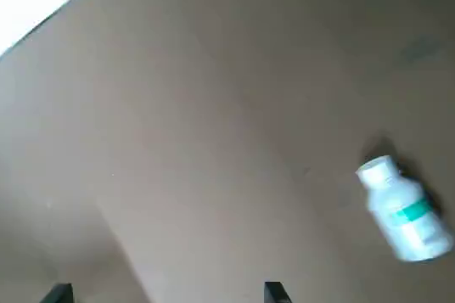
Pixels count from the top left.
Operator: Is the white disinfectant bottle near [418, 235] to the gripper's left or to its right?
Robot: Should be right.
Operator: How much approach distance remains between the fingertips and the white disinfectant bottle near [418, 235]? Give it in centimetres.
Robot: Looks like 15 centimetres.
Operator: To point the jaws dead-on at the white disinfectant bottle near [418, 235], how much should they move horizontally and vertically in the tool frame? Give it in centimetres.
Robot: You'd move 22 centimetres right and 2 centimetres down.
